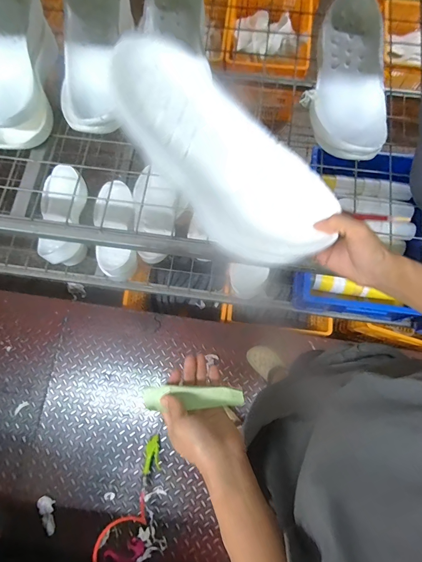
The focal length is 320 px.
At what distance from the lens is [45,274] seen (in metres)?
0.998

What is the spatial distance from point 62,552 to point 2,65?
54.51 inches

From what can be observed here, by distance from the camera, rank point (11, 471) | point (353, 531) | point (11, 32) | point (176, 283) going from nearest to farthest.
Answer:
point (353, 531) < point (11, 32) < point (176, 283) < point (11, 471)

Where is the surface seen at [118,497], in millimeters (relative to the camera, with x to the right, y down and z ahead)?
(-327, 768, 1146)

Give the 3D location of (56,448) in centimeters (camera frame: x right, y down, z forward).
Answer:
(-56.2, 61.2, 118.1)

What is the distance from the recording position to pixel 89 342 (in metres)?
1.280

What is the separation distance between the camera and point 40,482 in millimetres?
1141

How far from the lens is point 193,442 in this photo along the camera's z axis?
0.343m

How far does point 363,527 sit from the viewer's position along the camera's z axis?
21.8 centimetres

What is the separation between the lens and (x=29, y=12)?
60.0 centimetres

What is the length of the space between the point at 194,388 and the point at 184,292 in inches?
24.25

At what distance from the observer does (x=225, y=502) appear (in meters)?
0.325

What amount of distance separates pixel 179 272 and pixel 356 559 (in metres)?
0.853

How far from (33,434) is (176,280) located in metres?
0.801

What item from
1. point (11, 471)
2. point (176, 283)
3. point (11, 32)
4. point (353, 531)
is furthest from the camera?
point (11, 471)

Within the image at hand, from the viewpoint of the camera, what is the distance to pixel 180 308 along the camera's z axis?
1.638 meters

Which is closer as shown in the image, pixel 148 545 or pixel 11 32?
pixel 11 32

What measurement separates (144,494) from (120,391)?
361 mm

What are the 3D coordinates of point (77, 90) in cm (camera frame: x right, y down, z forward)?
(-25.1, -35.8, 60.7)

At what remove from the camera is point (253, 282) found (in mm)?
975

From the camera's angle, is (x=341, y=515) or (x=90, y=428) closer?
(x=341, y=515)

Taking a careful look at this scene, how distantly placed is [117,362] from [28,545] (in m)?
0.642

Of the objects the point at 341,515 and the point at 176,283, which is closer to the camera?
the point at 341,515
